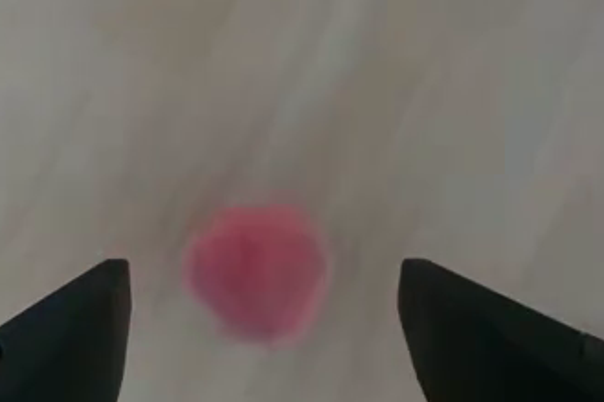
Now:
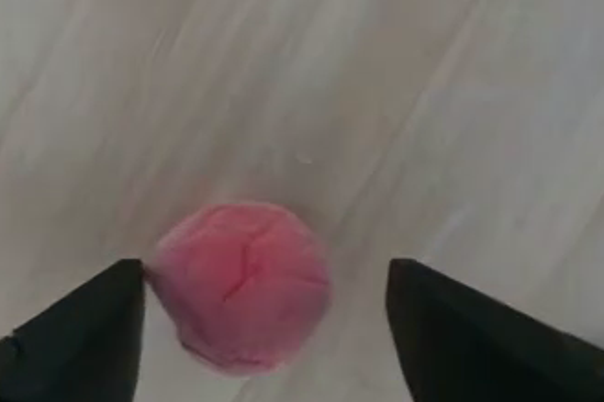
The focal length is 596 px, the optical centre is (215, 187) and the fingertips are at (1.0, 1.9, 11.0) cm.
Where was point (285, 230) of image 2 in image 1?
[291, 230]
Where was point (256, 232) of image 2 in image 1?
[266, 232]
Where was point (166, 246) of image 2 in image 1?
[194, 244]
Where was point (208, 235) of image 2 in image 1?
[227, 235]
